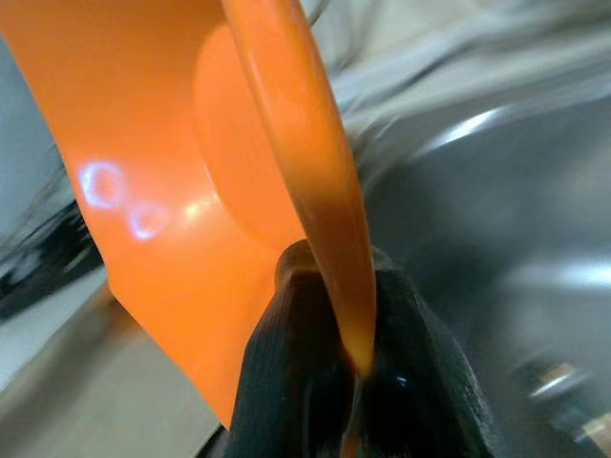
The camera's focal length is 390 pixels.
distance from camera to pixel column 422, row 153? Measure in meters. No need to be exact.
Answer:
The camera is 0.31 m from pixel column 422, row 153.
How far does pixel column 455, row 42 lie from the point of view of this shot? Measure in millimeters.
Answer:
Estimated at 360 mm.
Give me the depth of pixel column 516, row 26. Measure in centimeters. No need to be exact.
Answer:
Maybe 32 cm.
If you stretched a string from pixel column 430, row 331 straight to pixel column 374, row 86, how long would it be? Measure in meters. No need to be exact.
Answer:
Looks like 0.40 m.
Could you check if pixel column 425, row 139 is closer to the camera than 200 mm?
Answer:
nope
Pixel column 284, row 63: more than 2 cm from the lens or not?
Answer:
yep
